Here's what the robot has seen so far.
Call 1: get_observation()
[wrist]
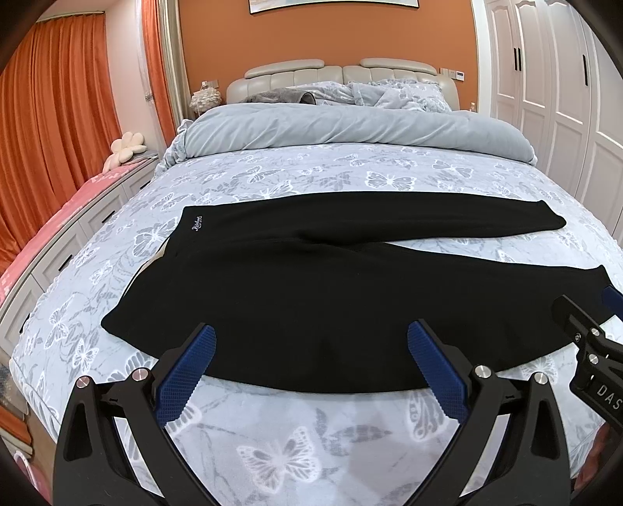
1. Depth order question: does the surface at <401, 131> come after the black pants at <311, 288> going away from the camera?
Yes
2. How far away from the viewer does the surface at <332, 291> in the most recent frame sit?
284 millimetres
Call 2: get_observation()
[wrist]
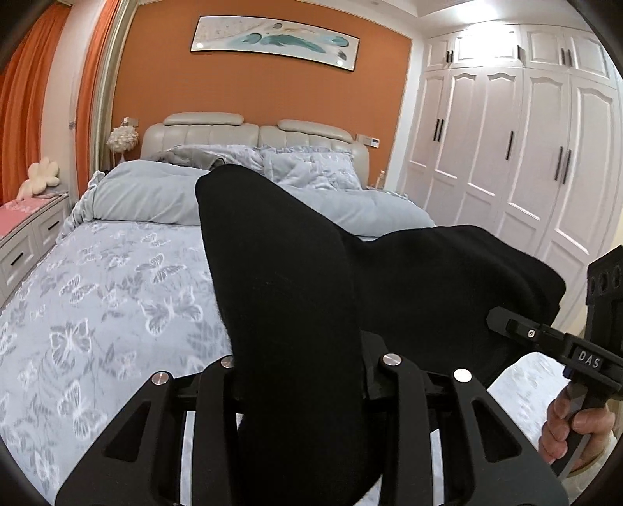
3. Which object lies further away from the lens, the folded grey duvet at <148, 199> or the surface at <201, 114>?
The surface at <201, 114>
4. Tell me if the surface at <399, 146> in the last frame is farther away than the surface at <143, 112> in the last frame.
Yes
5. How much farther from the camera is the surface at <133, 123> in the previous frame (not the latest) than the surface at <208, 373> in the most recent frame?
1460 millimetres
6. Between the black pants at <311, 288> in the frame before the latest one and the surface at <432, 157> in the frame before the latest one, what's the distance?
689 millimetres
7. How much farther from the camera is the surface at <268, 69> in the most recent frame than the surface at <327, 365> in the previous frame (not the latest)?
1351 millimetres
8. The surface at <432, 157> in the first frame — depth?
697 millimetres
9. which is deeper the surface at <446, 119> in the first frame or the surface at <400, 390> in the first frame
The surface at <446, 119> in the first frame
